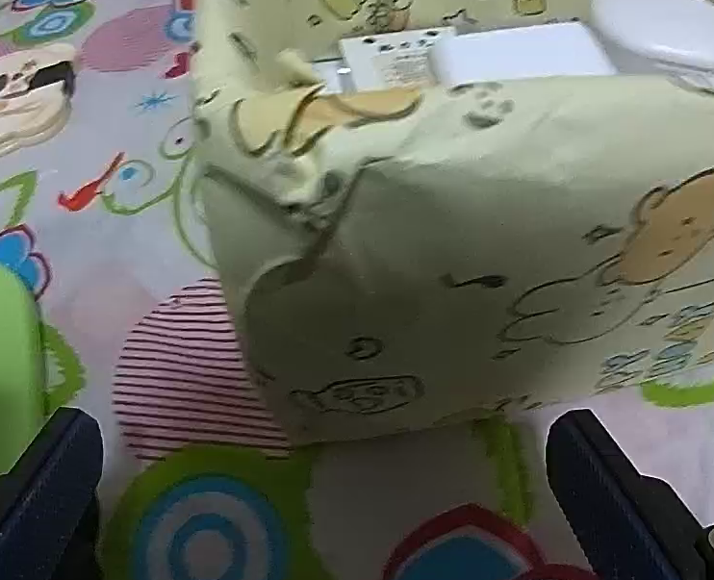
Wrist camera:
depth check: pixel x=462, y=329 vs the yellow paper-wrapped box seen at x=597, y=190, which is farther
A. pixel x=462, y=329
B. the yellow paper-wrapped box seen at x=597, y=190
A. pixel x=462, y=329
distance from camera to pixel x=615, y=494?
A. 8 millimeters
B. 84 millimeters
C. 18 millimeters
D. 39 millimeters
B. 84 millimeters
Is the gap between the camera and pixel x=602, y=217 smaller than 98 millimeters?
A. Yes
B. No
A. Yes
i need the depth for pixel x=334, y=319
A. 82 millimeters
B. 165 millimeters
A. 82 millimeters
